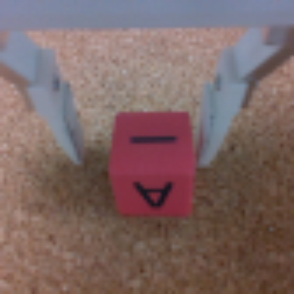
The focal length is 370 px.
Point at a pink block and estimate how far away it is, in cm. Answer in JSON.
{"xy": [152, 166], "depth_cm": 14.8}
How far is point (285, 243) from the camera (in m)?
0.163
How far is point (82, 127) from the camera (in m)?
0.212
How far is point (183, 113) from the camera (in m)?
0.165
